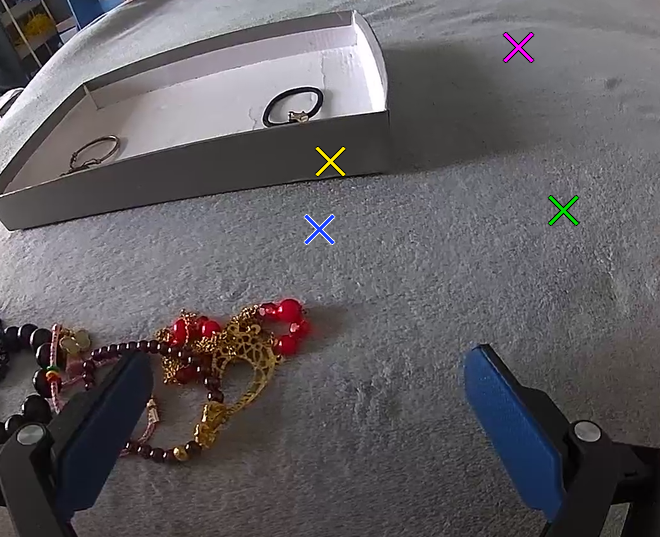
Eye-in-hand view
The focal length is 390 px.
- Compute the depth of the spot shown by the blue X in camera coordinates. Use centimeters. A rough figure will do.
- 18 centimeters from the camera.
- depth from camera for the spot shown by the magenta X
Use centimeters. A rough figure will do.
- 30 centimeters, roughly.
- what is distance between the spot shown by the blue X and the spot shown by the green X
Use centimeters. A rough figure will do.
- Straight line: 12 centimeters.
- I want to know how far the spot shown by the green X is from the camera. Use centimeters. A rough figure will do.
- I'd estimate 17 centimeters.
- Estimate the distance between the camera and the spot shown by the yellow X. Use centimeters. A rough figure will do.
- That's 20 centimeters.
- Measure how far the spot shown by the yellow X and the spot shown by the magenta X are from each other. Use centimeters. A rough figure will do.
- I get 26 centimeters.
